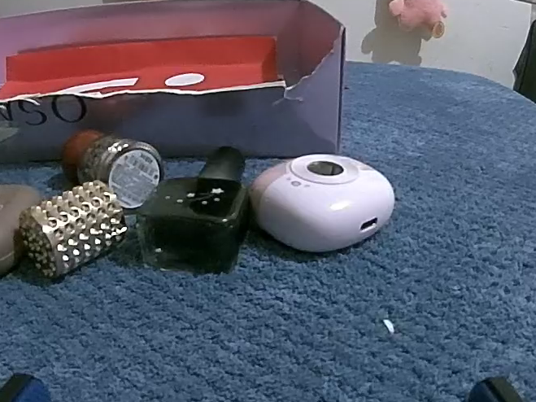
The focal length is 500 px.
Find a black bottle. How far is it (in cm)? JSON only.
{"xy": [193, 223], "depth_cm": 15.6}
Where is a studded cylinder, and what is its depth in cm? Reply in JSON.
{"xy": [72, 227], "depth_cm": 15.3}
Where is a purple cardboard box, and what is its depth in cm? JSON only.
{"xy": [306, 119], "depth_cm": 23.6}
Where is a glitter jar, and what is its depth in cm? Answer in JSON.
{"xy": [119, 163], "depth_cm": 18.8}
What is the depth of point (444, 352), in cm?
12.8
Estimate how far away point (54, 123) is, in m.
0.229
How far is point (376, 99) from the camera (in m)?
0.366
